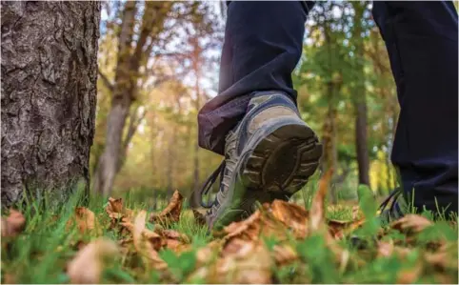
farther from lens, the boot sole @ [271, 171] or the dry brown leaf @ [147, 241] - the boot sole
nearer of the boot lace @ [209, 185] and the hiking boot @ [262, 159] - the hiking boot
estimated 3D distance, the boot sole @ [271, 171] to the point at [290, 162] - 33 millimeters
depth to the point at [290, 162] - 1142 millimeters
